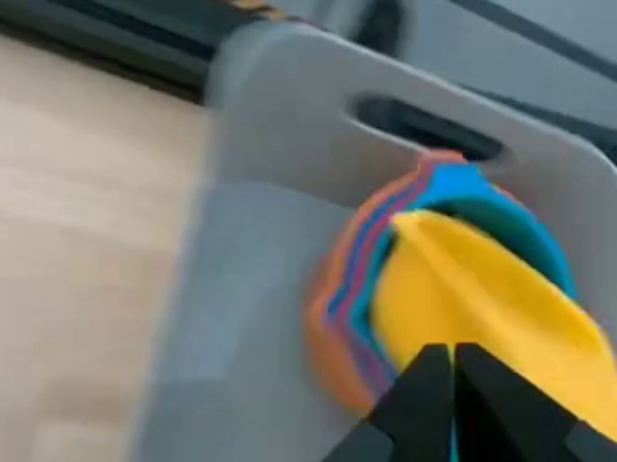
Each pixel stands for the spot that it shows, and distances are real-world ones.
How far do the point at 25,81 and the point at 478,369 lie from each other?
19.9cm

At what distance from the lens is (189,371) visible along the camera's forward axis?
206mm

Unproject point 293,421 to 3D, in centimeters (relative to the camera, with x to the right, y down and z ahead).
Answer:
(-0.5, 6.7, 20.9)

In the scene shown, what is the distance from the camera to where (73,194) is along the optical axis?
0.217 metres

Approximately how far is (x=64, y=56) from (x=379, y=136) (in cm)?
11.9

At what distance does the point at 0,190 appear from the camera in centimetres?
21.1

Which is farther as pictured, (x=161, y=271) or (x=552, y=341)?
(x=161, y=271)

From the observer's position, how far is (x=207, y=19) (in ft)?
0.805

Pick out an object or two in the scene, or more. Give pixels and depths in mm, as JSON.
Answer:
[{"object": "yellow plastic measuring cup", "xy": [509, 328], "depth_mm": 145}]

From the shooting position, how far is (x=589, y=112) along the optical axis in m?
1.548

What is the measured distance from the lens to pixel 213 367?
0.209 metres

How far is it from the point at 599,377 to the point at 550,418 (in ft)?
0.292

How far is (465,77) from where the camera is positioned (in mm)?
1443

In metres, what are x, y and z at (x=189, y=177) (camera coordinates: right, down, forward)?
(-0.043, -0.019, 0.232)

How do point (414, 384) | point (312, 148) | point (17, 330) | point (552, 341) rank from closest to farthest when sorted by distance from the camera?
point (414, 384)
point (552, 341)
point (17, 330)
point (312, 148)

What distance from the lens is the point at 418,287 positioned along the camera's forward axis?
0.153 meters

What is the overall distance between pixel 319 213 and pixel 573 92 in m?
1.534

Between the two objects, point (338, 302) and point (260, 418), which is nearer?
point (338, 302)
